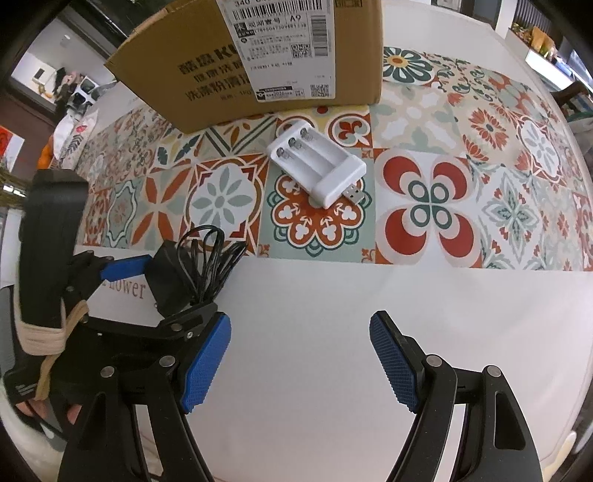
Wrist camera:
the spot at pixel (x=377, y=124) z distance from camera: 0.178 m
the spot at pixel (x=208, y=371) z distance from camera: 0.081 m
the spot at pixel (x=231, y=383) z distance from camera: 0.171 m
